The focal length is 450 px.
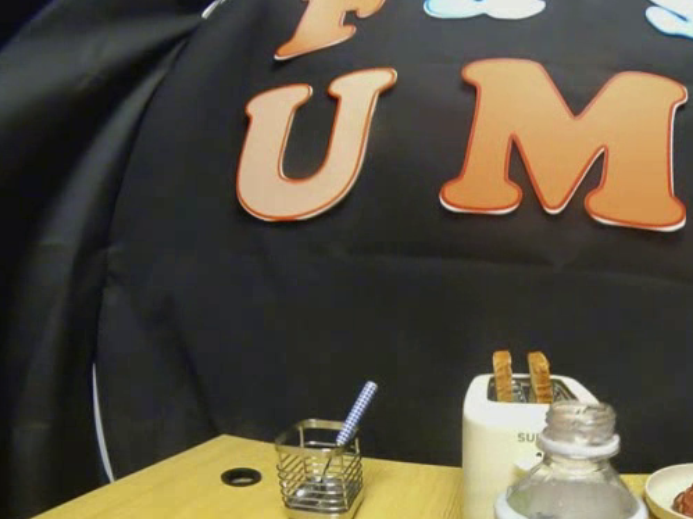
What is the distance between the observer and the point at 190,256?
0.801 m

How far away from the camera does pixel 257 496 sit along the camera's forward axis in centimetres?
42.3

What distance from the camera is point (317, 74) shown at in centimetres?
77.7

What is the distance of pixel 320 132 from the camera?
73.5 cm

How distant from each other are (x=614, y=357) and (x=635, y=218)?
0.729ft

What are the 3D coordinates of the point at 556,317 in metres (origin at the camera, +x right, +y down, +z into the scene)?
(0.269, 0.082, 0.537)

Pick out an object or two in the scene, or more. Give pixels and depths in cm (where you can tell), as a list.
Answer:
- wire basket (320, 473)
- white toaster (492, 466): 28.6 cm

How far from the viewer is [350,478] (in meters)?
0.404

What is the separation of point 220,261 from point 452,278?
1.323 ft

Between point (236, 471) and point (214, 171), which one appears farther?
point (214, 171)

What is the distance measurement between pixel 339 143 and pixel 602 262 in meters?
0.446

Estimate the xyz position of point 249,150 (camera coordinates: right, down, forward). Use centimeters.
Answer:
(-18.9, -22.4, 79.0)

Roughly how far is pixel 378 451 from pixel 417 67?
0.686 metres

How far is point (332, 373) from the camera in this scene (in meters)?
0.655

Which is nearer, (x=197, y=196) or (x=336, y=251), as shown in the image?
(x=336, y=251)

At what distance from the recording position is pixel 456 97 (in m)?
0.650

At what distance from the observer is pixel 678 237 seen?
1.628ft

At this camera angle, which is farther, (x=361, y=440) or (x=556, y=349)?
(x=361, y=440)
